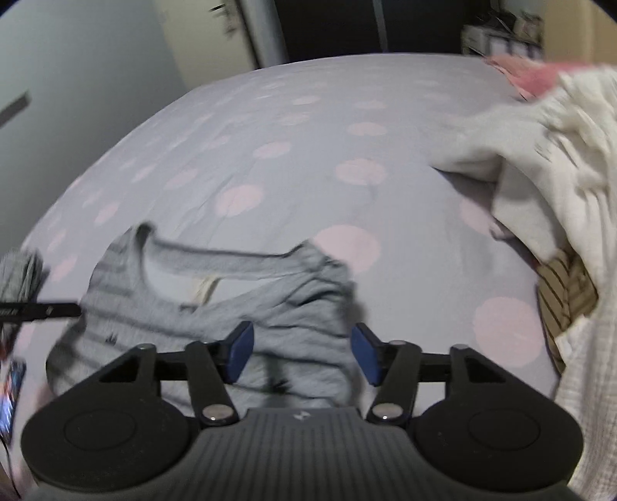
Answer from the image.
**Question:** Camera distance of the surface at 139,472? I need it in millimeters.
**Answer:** 34

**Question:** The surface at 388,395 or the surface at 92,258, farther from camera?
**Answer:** surface at 92,258

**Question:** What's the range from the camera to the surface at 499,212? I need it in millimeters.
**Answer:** 248

